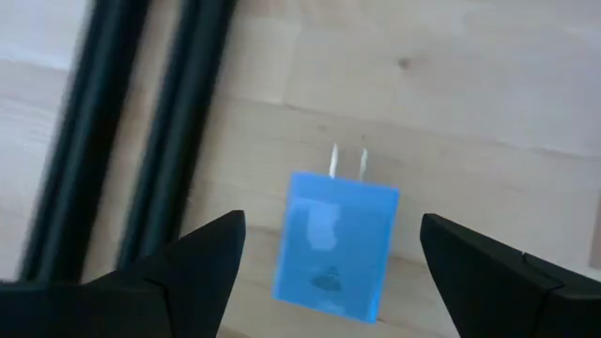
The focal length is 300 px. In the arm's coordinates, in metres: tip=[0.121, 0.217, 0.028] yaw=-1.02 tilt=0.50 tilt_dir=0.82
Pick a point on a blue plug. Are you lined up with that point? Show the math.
Blue plug: pixel (334, 246)
Spot straight below the gripper: (334, 222)
Offset right in the picture ≈ 0.000 m
Offset up in the picture ≈ -0.009 m
Picture right, in the arm's axes = (cos(yaw), sin(yaw)) = (cos(-1.02), sin(-1.02)) = (0.523, -0.852)
Picture up, in the arm's axes = (-sin(yaw), cos(yaw)) = (0.852, 0.523)
Move = offset right × picture right + offset up × picture up = 0.000 × (0.523, -0.852) + (-0.009) × (0.852, 0.523) = (-0.008, -0.005) m
Goal = tip + move = (0.121, 0.217) + (-0.008, -0.005) = (0.113, 0.212) m
Distance to move = √((-0.008)² + (-0.005)²) = 0.009 m
Lined up (within 0.02 m)? 0.009 < 0.02, so yes
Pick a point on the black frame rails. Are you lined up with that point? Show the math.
Black frame rails: pixel (182, 141)
Spot straight below the gripper: (334, 222)
Offset right in the picture ≈ -0.078 m
Offset up in the picture ≈ 0.042 m
Picture right, in the arm's axes = (cos(yaw), sin(yaw)) = (cos(-1.02), sin(-1.02)) = (0.523, -0.852)
Picture up, in the arm's axes = (-sin(yaw), cos(yaw)) = (0.852, 0.523)
Move = offset right × picture right + offset up × picture up = -0.078 × (0.523, -0.852) + 0.042 × (0.852, 0.523) = (-0.005, 0.088) m
Goal = tip + move = (0.121, 0.217) + (-0.005, 0.088) = (0.116, 0.305) m
Distance to move = √((-0.005)² + 0.088²) = 0.088 m
Lined up (within 0.02 m)? 0.088 ≥ 0.02, so no
